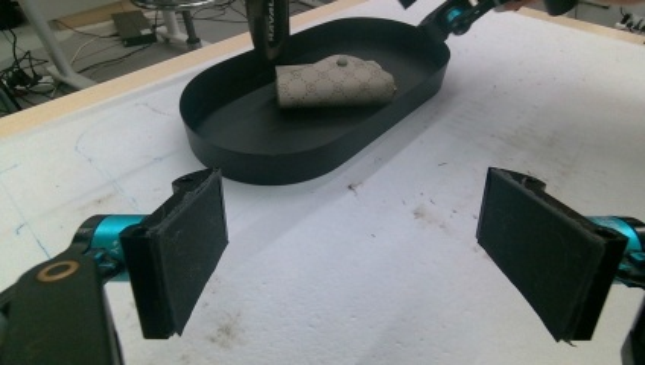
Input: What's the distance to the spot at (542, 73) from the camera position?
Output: Looks like 15.2 in.
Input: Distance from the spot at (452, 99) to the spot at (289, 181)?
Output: Roughly 7.9 in in a straight line.
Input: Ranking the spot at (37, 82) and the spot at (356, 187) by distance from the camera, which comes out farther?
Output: Probably the spot at (37, 82).
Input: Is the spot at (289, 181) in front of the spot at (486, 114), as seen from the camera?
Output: yes
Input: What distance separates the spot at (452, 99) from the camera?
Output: Estimated at 13.3 in.
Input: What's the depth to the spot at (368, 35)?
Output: Around 16.1 in.
